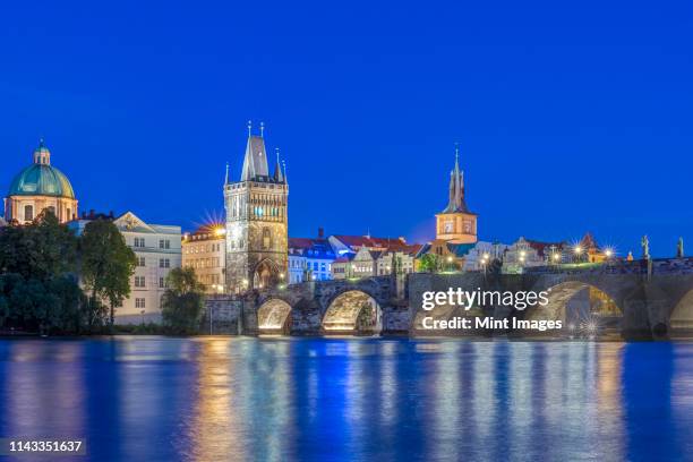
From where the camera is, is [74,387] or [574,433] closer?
[574,433]

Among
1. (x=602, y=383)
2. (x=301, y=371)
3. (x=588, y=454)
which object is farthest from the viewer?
(x=301, y=371)

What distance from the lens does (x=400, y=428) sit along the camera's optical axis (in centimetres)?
2409

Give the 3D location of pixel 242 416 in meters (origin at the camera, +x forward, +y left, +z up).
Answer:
(26.39, 2.49, -4.45)

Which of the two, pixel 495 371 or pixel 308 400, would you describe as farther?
pixel 495 371

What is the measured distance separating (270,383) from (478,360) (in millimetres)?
17138

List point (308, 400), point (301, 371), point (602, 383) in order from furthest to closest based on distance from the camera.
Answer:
1. point (301, 371)
2. point (602, 383)
3. point (308, 400)

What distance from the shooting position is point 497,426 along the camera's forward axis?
24.4m

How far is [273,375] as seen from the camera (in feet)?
138

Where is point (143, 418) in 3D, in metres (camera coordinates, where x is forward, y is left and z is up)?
(26.03, 4.82, -4.44)

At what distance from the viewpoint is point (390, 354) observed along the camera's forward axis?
6056 centimetres

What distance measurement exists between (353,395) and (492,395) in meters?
4.02

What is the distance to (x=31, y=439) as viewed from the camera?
72.5 ft

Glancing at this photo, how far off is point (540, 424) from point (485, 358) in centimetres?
3003

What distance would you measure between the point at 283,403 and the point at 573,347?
44.0m

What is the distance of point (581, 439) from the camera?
22219 millimetres

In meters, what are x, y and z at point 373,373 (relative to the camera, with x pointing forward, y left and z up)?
(42.91, -1.04, -5.55)

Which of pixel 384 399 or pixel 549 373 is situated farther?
pixel 549 373

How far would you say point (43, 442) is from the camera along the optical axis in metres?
21.8

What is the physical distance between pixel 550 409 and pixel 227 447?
10281 mm

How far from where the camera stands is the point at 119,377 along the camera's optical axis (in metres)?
40.1

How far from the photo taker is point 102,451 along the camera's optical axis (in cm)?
2080

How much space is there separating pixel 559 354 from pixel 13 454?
4223cm
